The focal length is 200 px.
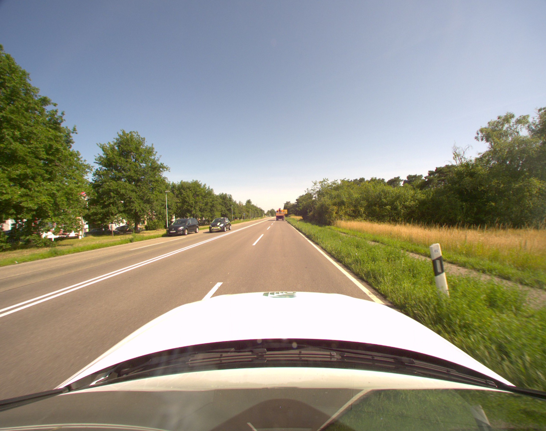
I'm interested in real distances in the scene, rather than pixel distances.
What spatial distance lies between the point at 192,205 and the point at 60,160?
87.3 feet

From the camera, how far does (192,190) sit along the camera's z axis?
45039 millimetres

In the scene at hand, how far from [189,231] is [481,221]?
2672 cm

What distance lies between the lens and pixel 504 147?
16.9m

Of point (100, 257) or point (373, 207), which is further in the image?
point (373, 207)

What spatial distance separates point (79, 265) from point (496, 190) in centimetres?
2864

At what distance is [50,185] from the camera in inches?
618

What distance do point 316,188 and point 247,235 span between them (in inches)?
1589

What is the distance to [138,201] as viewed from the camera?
25.4 m

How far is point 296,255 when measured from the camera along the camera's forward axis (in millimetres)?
7738

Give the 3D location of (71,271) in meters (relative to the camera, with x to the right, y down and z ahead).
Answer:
(-6.28, 1.74, 6.24)

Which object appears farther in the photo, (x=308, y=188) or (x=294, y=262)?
(x=308, y=188)

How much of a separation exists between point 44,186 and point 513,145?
1449 inches

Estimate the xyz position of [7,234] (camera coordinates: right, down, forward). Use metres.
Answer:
(-18.55, 1.41, 14.08)

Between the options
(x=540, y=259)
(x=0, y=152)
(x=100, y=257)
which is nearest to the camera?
(x=540, y=259)

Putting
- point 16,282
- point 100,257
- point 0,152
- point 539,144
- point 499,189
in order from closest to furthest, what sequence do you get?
point 16,282, point 100,257, point 0,152, point 539,144, point 499,189

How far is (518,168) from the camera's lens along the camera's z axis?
1813cm

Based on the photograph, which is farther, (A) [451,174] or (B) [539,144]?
(A) [451,174]

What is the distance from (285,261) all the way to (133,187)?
2686 centimetres

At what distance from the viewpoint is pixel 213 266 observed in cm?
625

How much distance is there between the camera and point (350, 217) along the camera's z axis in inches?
932

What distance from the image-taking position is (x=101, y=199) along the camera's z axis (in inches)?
1091

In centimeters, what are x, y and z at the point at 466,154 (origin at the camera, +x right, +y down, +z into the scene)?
(2136, -669, 2302)
